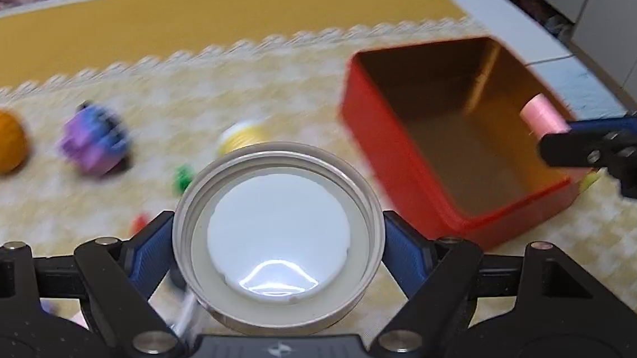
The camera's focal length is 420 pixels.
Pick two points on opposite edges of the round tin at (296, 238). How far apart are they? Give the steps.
Physical size ≈ 7.1 cm
Opposite edges: (172, 238), (384, 238)
Size in pixels = 384 - 172 = 212 px
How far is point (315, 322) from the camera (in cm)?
12.1
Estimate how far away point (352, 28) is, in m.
0.499
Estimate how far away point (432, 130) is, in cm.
37.9
